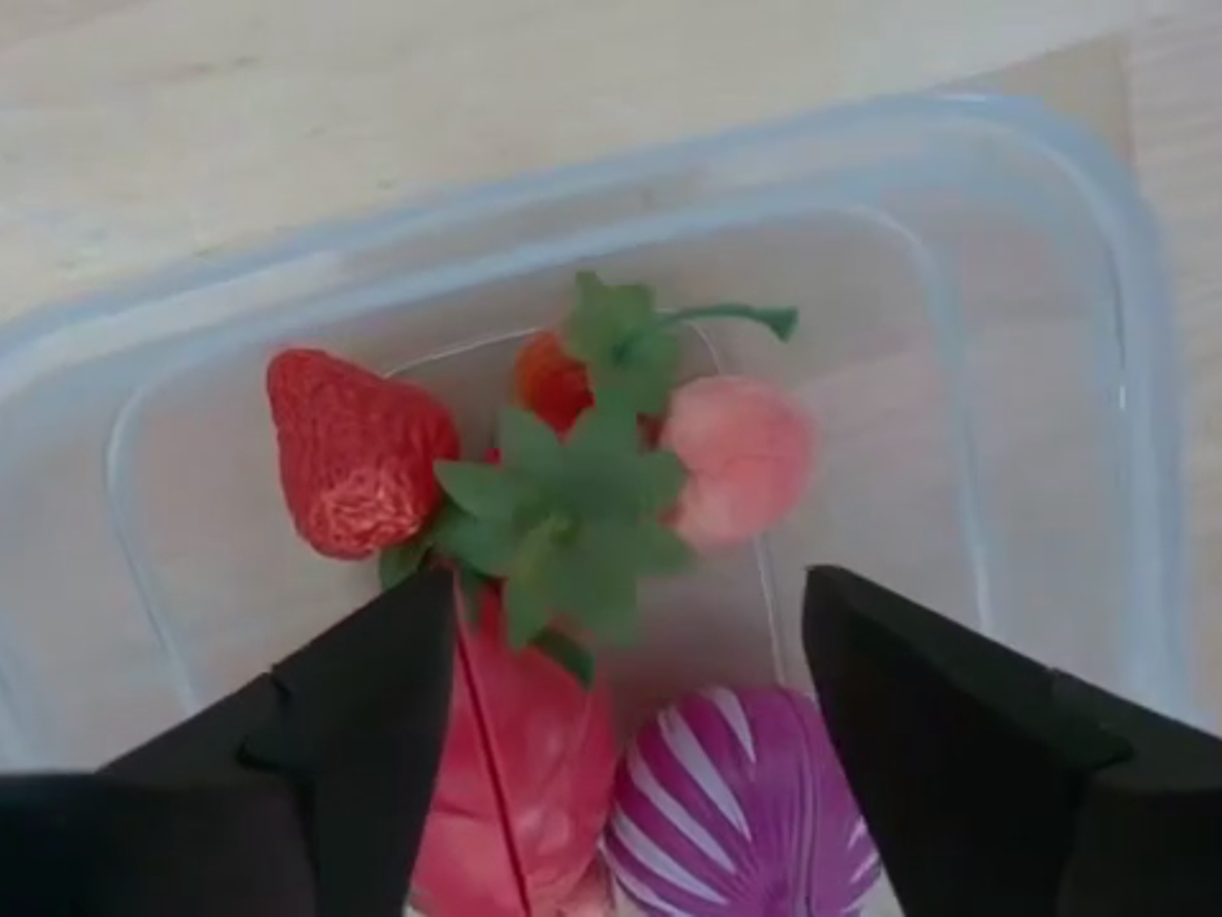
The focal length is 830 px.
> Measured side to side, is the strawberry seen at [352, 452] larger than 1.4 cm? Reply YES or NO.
YES
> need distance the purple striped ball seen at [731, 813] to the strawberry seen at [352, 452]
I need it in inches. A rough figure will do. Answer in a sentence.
Between the purple striped ball seen at [731, 813] and the strawberry seen at [352, 452], the distance is 4 in.
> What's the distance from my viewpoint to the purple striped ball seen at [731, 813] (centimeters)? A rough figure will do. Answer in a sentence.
From the viewpoint of this photo, the purple striped ball seen at [731, 813] is 14 cm away.
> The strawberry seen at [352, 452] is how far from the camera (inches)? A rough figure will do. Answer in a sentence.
The strawberry seen at [352, 452] has a depth from the camera of 5 in.
